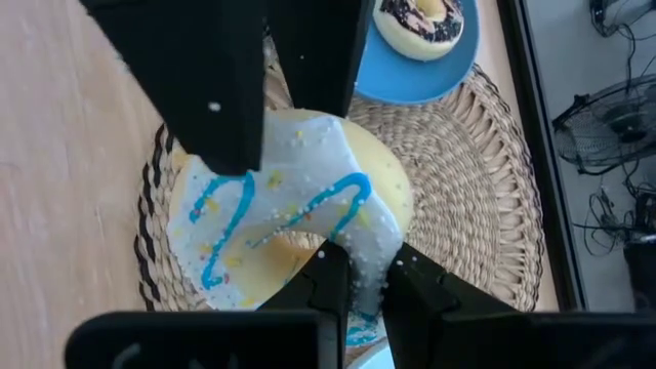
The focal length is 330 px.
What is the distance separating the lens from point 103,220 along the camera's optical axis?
200mm

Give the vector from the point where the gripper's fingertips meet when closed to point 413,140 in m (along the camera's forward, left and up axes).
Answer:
(0.183, -0.063, 0.059)

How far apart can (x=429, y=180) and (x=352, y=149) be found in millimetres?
229

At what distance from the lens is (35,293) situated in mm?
183

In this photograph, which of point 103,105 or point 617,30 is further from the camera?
point 617,30

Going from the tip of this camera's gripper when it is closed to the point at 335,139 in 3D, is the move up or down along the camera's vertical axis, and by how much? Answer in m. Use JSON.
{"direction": "up", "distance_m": 0.030}

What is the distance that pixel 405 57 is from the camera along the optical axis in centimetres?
28.3

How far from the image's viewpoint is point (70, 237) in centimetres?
19.2

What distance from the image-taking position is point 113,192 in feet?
0.668

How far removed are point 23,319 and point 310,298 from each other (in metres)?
0.209

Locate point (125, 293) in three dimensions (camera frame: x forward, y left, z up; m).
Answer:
(0.200, 0.124, -0.065)

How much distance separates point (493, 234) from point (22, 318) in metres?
0.357

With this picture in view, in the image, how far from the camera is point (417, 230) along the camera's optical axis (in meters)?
0.284

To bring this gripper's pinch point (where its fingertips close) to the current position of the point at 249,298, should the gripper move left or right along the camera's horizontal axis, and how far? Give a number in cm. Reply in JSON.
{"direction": "left", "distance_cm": 3.4}

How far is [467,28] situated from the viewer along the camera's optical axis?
292mm

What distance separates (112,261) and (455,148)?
28.7 cm

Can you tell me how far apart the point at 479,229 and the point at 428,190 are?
6.9 cm

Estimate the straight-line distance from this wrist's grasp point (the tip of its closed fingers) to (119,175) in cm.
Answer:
17.3

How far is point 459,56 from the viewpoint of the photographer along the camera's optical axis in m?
0.286

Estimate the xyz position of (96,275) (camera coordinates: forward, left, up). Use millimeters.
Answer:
(196, 138, -53)

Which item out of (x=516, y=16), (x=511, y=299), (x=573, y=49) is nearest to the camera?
(x=511, y=299)

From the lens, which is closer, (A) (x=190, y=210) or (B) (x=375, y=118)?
(A) (x=190, y=210)

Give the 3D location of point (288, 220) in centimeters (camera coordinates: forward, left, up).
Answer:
(8.4, 1.0, -0.9)

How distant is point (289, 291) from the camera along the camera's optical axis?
0.065 metres

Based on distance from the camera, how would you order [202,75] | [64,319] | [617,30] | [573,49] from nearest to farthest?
[202,75] → [64,319] → [573,49] → [617,30]

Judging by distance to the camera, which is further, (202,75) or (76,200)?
(76,200)

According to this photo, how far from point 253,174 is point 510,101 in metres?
0.359
